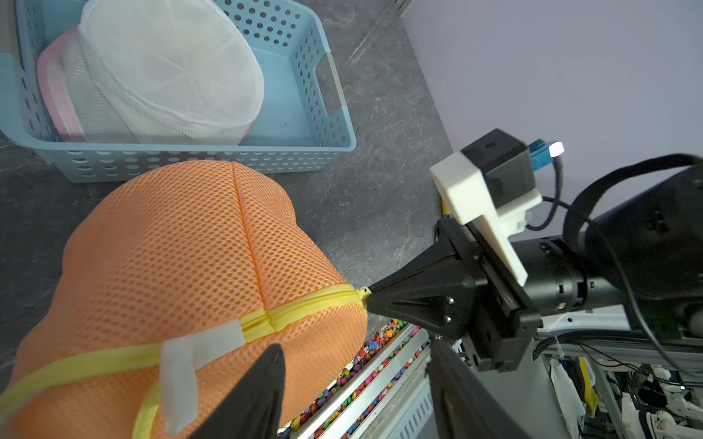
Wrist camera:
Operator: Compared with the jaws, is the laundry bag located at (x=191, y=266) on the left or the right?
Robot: In the photo, the laundry bag located at (x=191, y=266) is found to the left of the gripper.
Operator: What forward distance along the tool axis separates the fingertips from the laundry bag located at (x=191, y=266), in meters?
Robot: Projected onto the approach axis, the distance from the fingertips to the laundry bag located at (x=191, y=266) comes to 0.040 meters.
